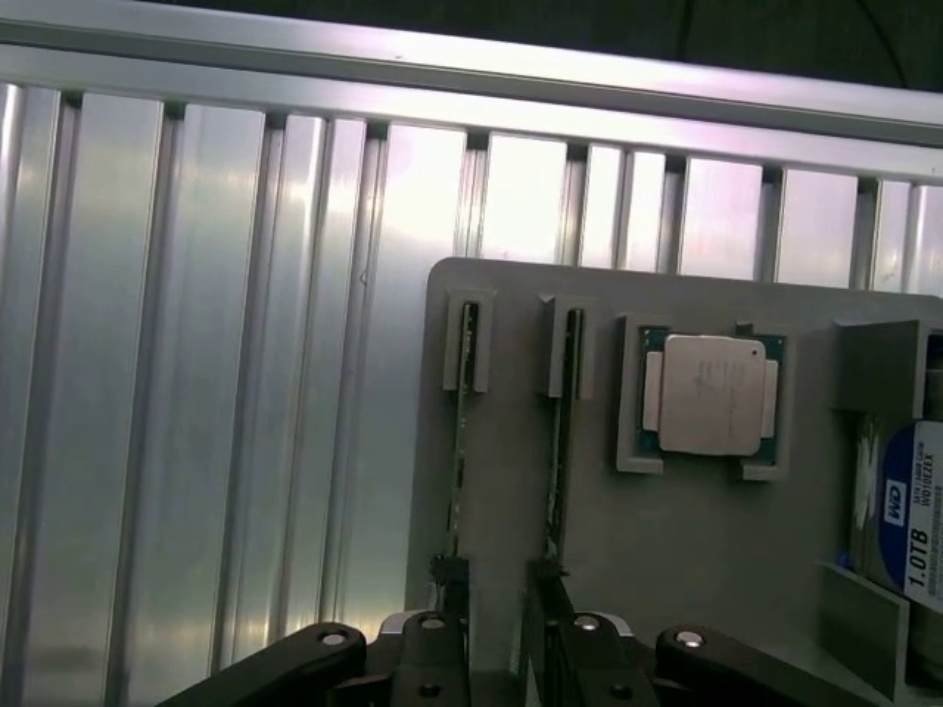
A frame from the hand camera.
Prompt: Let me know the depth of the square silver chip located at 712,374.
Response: About 20.9 centimetres from the camera.

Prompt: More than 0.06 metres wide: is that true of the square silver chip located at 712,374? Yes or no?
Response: No.

